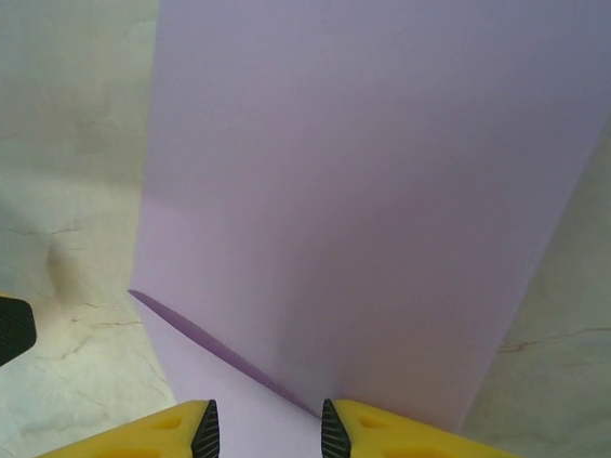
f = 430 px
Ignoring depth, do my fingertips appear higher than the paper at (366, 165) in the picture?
no

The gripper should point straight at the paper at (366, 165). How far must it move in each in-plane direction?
right 2.0 cm, up 5.1 cm

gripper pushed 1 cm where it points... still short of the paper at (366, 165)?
yes

